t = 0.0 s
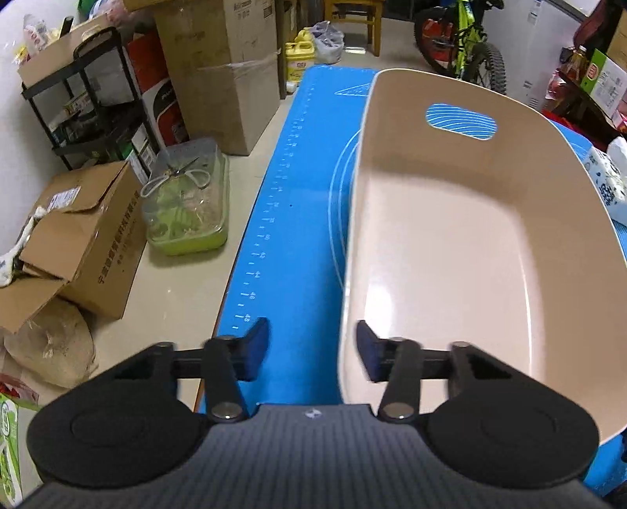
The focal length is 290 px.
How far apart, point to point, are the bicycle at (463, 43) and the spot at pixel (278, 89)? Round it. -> 82 centimeters
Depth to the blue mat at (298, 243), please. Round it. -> 27 centimeters
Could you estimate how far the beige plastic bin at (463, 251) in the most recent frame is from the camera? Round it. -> 26 centimeters
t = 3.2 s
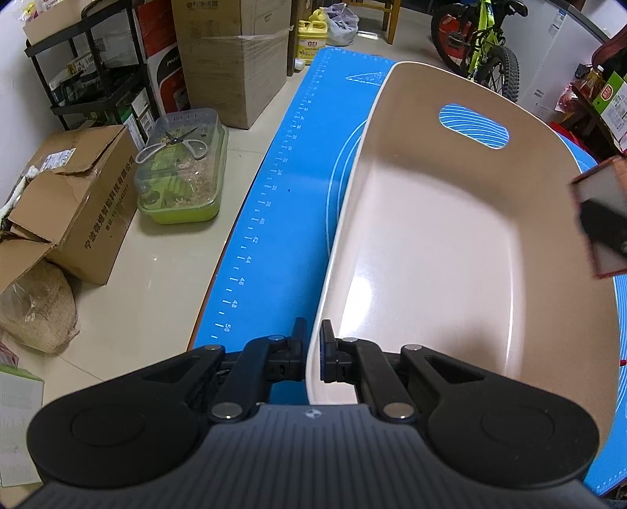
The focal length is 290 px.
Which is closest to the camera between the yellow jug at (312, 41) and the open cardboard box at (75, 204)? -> the open cardboard box
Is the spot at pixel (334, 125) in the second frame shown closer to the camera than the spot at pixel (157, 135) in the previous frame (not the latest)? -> yes
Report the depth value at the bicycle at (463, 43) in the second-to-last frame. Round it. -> 83 centimeters
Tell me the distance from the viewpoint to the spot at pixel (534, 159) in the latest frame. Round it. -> 23 centimeters
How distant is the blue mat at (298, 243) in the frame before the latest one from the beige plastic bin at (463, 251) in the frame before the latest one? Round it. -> 16 centimeters
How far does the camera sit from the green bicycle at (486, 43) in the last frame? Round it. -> 75 centimeters
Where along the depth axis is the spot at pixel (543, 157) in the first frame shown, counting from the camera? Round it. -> 22 centimeters
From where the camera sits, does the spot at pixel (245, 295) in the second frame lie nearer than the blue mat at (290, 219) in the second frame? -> yes
